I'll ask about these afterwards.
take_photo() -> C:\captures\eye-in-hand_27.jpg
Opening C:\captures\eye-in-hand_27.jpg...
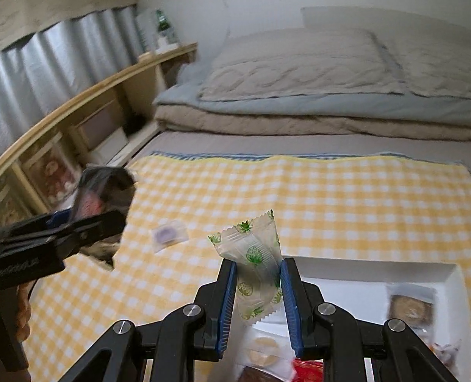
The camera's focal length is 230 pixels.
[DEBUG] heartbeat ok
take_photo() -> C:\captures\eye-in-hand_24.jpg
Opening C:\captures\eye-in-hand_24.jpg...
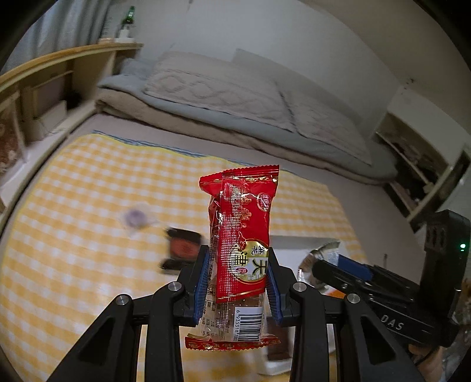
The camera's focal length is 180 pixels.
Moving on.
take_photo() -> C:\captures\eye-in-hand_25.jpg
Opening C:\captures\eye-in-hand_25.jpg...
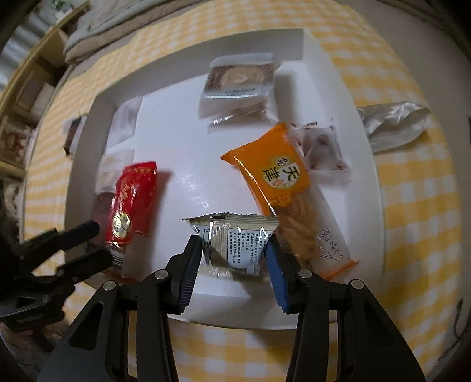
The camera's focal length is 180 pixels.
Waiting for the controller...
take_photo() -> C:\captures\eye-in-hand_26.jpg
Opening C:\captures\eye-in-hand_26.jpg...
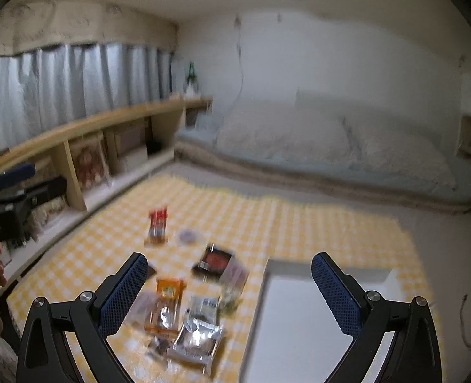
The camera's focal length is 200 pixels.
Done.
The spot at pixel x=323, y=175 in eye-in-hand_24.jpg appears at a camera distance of 82.2 centimetres.
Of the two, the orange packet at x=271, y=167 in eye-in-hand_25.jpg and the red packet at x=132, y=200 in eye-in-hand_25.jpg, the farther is the red packet.
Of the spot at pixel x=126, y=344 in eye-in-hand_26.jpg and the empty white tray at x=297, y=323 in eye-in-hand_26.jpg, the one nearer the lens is the spot at pixel x=126, y=344 in eye-in-hand_26.jpg.
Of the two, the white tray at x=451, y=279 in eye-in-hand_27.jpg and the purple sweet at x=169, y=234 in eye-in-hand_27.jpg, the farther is the purple sweet.
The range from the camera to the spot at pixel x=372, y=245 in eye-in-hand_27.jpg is 31.9 centimetres.
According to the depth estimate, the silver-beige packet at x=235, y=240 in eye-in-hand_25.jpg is 10.4 centimetres from the camera.
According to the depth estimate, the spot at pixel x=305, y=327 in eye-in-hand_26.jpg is 27.4 centimetres from the camera.
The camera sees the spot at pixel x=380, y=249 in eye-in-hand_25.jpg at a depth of 8.0 centimetres.
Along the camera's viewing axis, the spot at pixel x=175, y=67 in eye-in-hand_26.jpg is 111.4 centimetres out.
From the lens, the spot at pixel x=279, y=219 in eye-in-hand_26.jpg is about 56.7 centimetres away.
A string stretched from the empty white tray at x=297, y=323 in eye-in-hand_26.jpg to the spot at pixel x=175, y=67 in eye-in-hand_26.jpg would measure 146.4 centimetres.
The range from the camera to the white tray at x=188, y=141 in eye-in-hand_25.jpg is 17.7 centimetres.
